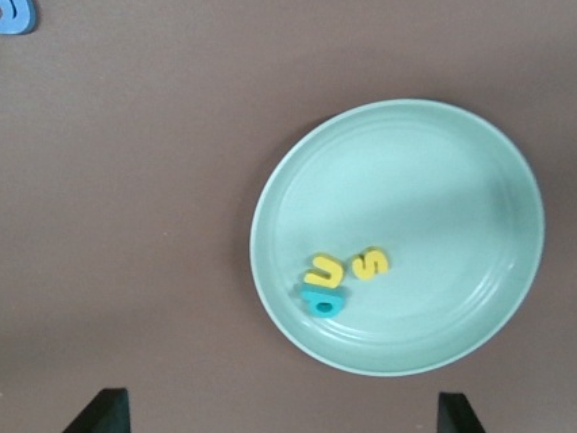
1. Range to the green plate @ (398,236)? In centimetres, please. Reply in plain English.
From the lens, the green plate @ (398,236) is about 36.9 cm away.
2. For the point at (91,424) and the point at (157,426), whose distance to the camera is larger? Reply in plain English.
Given the point at (91,424) and the point at (157,426), the farther one from the lens is the point at (157,426).
3. Give the depth of the point at (186,233) relative to the camera. In centimetres, please. Reply in plain English.
Seen from the camera, the point at (186,233) lies at a depth of 37.1 cm.
4. Can you tell how far the point at (492,210) is from the camera? In centimetres, please. Reply in plain English.
The depth of the point at (492,210) is 35.9 cm.
5. The point at (424,230) — depth? In centimetres, please. Reply in plain English.
In camera coordinates, the point at (424,230) has a depth of 36.8 cm.
6. From where this photo was taken, how far away is the point at (19,199)? In centimetres, please. Reply in plain English.
Measured from the camera, the point at (19,199) is 36.3 cm away.
7. I'd like the distance from the camera to the point at (327,353). In centimetres, please. Reply in plain English.
From the viewpoint of this photo, the point at (327,353) is 37.9 cm away.
